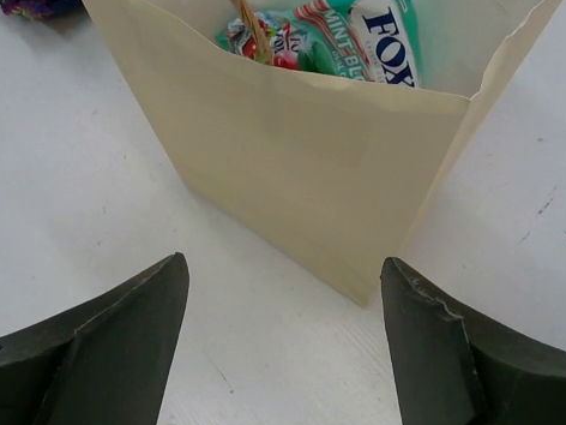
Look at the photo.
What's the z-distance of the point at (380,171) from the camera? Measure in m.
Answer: 0.215 m
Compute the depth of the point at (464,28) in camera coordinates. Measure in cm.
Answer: 27.9 cm
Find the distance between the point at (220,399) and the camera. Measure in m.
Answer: 0.384 m
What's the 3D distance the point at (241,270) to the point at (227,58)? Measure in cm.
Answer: 26.1 cm
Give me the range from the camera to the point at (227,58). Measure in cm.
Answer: 18.6 cm
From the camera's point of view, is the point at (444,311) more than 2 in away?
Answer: yes
